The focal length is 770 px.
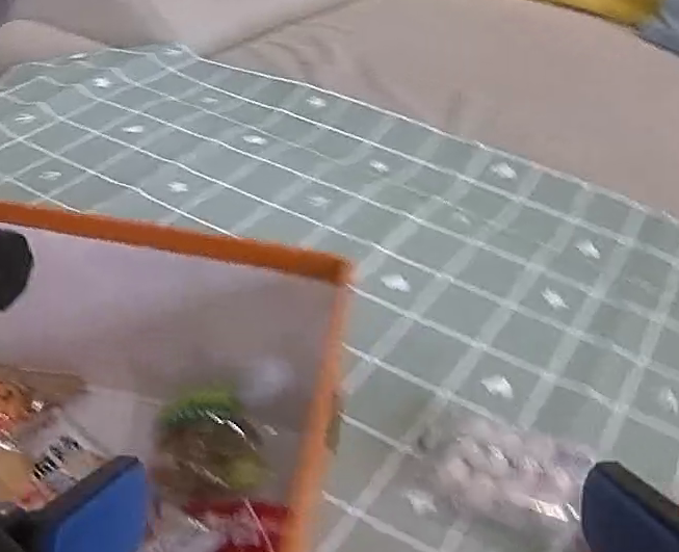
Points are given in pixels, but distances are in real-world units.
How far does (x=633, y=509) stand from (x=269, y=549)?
24.6cm

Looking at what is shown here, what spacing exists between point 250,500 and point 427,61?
0.585 meters

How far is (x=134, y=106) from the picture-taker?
68.3 centimetres

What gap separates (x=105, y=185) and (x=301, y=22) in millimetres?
445

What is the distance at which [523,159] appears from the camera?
661 millimetres

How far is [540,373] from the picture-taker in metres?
0.450

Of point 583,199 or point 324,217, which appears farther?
point 583,199

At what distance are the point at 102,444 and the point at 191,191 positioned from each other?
24.9 cm

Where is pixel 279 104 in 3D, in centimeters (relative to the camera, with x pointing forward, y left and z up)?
(70.6, 5.6, 15.8)

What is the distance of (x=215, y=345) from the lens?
0.368m

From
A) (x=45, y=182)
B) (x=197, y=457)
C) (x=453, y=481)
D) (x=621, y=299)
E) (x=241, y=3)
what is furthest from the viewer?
(x=241, y=3)

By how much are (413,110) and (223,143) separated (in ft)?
0.605

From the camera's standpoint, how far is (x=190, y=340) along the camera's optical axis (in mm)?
368

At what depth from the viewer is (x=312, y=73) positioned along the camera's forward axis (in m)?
0.761

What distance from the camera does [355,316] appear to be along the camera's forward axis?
1.572 ft

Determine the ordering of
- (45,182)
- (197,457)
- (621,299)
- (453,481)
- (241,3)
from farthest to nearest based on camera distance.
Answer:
1. (241,3)
2. (45,182)
3. (621,299)
4. (453,481)
5. (197,457)

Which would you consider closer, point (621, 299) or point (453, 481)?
point (453, 481)

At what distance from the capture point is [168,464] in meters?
0.322

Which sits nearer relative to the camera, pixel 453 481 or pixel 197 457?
pixel 197 457

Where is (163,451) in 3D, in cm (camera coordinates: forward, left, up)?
(32.6, 7.6, -7.5)

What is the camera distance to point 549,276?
53.1 cm

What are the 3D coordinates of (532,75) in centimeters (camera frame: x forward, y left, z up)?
(79.6, -20.5, 21.4)

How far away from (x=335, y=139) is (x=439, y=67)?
0.637 ft
